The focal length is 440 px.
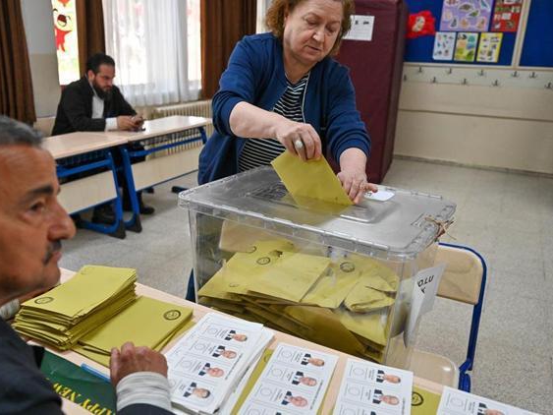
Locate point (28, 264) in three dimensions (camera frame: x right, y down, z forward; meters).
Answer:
(-0.28, 0.06, 0.49)

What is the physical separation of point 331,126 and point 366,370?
72 cm

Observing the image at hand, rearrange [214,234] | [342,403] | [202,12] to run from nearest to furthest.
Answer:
[342,403] → [214,234] → [202,12]

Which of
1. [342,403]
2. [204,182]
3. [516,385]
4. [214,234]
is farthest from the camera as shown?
[516,385]

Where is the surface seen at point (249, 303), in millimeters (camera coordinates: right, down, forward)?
(-60, 212, 978)

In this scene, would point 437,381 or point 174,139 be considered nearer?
point 437,381

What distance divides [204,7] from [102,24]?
1.46 meters

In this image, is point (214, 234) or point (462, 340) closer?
point (214, 234)

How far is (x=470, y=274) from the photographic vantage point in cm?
126

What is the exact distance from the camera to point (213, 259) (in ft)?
3.53

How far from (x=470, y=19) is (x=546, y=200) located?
7.22ft

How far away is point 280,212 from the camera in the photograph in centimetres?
93

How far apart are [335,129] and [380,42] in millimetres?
3209

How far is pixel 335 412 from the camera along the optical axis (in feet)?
2.28

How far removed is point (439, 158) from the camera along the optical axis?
5.64 metres

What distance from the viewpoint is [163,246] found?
3.03 meters

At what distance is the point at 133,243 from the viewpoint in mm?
3077

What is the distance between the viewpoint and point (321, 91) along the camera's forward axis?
50.4 inches

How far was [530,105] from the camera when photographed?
16.6ft

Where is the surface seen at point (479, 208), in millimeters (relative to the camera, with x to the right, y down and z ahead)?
(1785, 13, 4000)

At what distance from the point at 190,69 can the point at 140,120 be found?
78.9 inches

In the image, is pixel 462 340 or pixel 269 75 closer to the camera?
pixel 269 75

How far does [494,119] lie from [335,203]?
4981 mm
